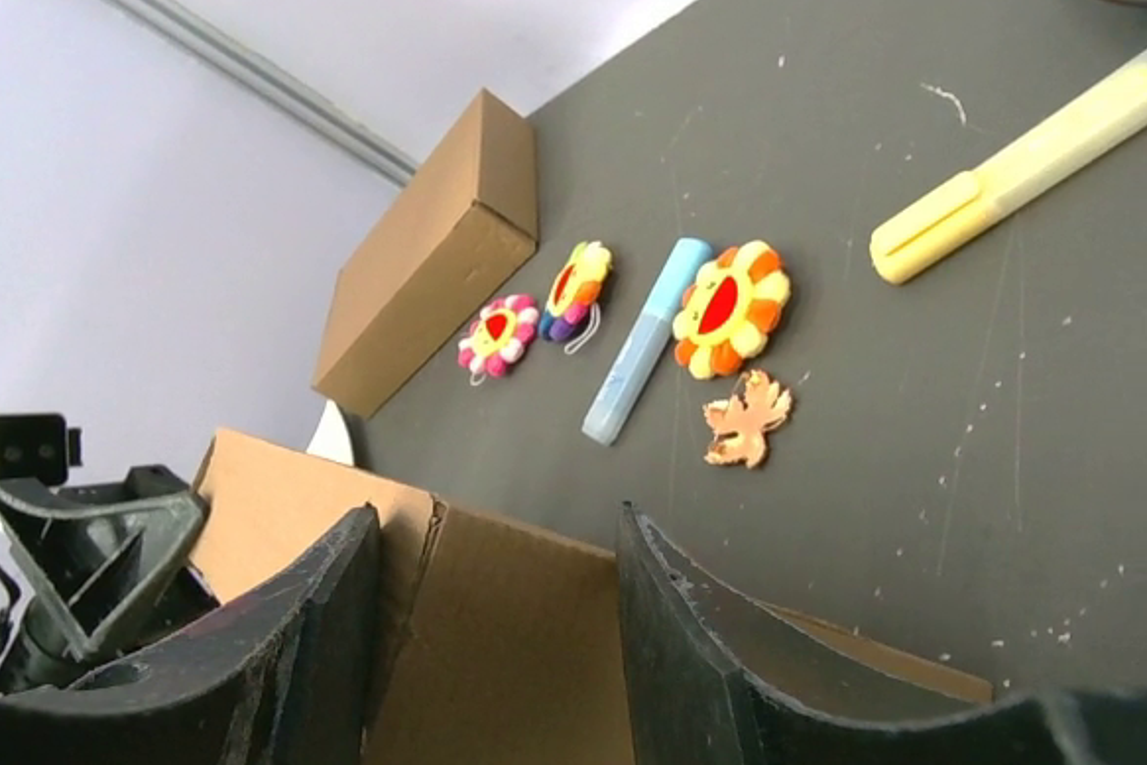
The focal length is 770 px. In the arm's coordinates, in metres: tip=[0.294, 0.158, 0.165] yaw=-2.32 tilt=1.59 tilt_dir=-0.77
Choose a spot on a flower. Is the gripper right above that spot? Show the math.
Flower: at (506, 327)
Going straight down, the gripper lands at: (506, 526)
Offset right in the picture: about -0.190 m
Offset up in the picture: about 0.330 m
Picture right, in the arm's axes = (cos(yaw), sin(yaw)) = (cos(-2.32), sin(-2.32)) = (-0.681, -0.732)
Picture up, in the arm's axes = (-sin(yaw), cos(yaw)) = (0.732, -0.681)
Move = offset right * picture right + offset up * picture up = -0.190 * (-0.681, -0.732) + 0.330 * (0.732, -0.681) = (0.371, -0.086) m
Target = tip + move = (0.294, 0.158) + (0.371, -0.086) = (0.665, 0.072) m
Distance to move = sqrt(0.371^2 + (-0.086)^2) = 0.381 m
Lined up (within 0.02 m)? 0.381 >= 0.02, so no
